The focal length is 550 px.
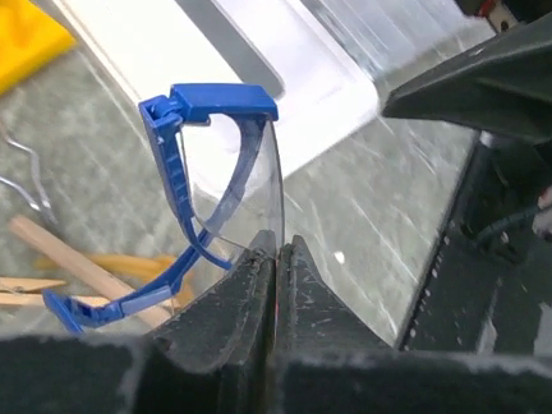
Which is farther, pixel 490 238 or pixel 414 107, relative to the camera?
pixel 490 238

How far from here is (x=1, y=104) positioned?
423 millimetres

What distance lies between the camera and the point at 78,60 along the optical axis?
459mm

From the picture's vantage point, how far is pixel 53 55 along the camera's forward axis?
0.436 meters

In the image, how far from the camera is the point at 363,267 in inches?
18.42

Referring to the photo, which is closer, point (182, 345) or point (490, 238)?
point (182, 345)

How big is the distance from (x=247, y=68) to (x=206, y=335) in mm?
436

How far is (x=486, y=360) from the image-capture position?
3.4cm

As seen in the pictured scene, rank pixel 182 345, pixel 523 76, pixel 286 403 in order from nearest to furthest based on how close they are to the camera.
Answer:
1. pixel 286 403
2. pixel 182 345
3. pixel 523 76

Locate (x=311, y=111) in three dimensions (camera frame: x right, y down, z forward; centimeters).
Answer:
(3.3, -8.7, 49.9)

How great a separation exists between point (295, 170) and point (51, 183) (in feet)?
0.644

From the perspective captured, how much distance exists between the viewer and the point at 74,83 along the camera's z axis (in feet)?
1.478

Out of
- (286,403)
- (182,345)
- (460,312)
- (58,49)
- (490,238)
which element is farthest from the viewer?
(490,238)

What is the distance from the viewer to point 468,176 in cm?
54.8

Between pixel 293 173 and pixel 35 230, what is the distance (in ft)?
0.692

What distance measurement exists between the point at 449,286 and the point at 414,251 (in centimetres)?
4.3

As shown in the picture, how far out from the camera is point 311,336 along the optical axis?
82 mm

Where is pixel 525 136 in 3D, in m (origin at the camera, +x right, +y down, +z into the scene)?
(0.108, -0.030, 0.230)

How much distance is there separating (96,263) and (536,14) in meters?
0.311

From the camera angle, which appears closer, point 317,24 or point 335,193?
point 335,193

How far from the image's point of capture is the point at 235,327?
3.38 inches

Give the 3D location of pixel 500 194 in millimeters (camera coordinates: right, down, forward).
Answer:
(222, -12, 533)

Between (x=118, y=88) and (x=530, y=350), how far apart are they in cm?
42.2
